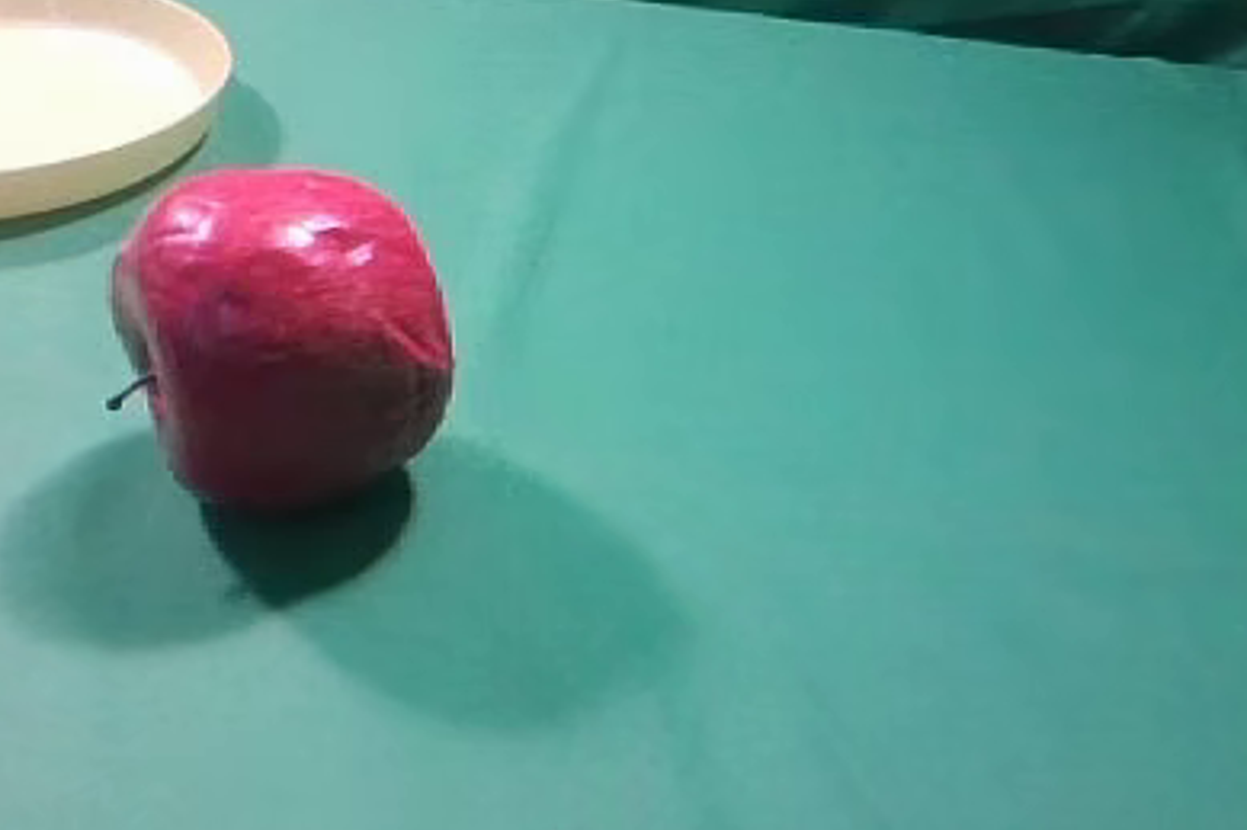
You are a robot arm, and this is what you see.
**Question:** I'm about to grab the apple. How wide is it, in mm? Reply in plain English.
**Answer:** Approximately 72 millimeters.

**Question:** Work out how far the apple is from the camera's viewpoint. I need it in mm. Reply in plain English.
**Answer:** Depth: 337 millimeters.

